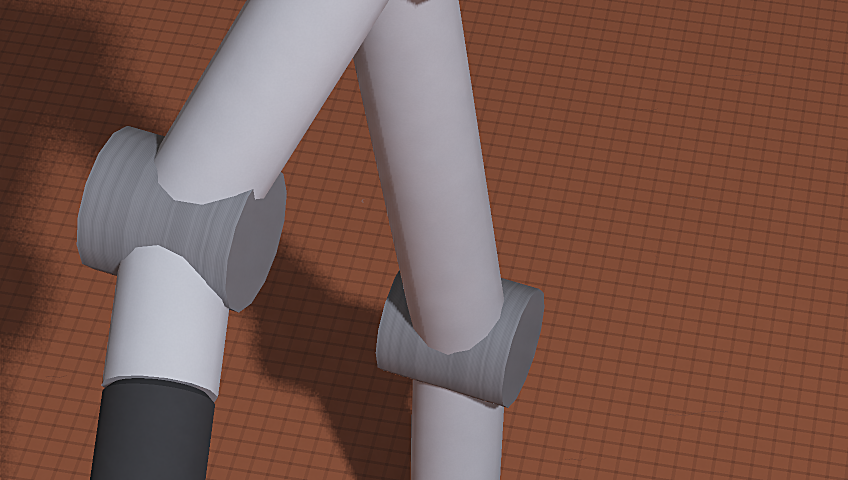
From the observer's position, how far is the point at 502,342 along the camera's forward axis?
1254 mm

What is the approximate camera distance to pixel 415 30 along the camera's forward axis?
1.026 metres

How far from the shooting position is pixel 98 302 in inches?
61.62

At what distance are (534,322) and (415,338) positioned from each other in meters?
0.061

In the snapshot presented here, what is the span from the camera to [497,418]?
1315mm

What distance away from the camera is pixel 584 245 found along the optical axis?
63.22 inches

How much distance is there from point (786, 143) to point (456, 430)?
44.8 centimetres

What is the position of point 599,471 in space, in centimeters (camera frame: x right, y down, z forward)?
(9.5, 12.6, 148.0)

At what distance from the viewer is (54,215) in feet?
5.303

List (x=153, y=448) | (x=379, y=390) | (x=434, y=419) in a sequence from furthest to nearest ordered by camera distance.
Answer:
(x=379, y=390) → (x=434, y=419) → (x=153, y=448)

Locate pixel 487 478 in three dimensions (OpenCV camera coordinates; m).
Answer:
(0.031, 0.117, 1.340)

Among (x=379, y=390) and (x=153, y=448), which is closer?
(x=153, y=448)

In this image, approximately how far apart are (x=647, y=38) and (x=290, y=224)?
28.3 cm

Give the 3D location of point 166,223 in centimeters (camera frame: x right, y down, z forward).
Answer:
(-9.8, -0.6, 103.8)

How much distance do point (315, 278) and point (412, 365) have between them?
31.6 centimetres

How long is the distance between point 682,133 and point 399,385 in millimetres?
275

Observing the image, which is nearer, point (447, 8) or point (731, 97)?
point (447, 8)

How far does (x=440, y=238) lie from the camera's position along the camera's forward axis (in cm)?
116.6

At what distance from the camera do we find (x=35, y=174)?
64.62 inches

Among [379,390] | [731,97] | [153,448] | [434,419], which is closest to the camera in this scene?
[153,448]

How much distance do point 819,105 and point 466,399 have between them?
1.620 feet

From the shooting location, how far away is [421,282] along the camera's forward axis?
3.957 feet
